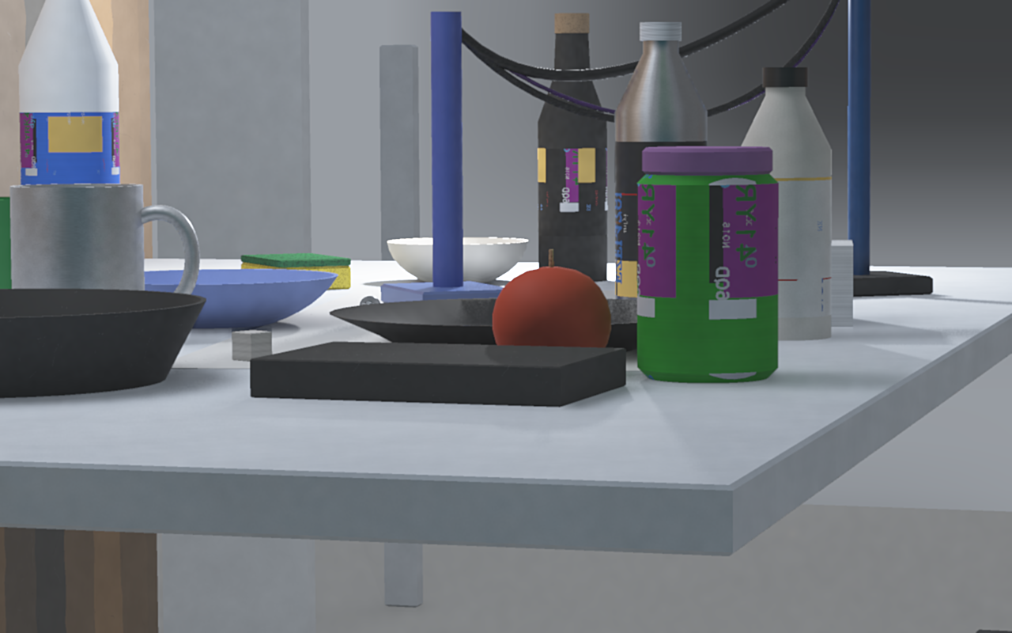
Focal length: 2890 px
Report the depth difference of the bottle at (x=572, y=164) with respect to the box at (x=439, y=373).
(A) 0.57 m (B) 0.97 m
(B) 0.97 m
Report the depth difference of the spot at (x=632, y=172) with respect to the block at (x=251, y=344).
(A) 0.32 m (B) 1.06 m (C) 1.92 m (D) 0.58 m
(A) 0.32 m
Report the depth difference of the spot at (x=947, y=577) with respect to the spot at (x=245, y=32).
(A) 2.29 m (B) 0.53 m (C) 4.77 m (D) 1.10 m
(D) 1.10 m
Report the depth difference of the bowl at (x=477, y=257) with respect to the spot at (x=83, y=251).
(A) 0.43 m (B) 0.60 m (C) 1.21 m (D) 0.85 m
(B) 0.60 m
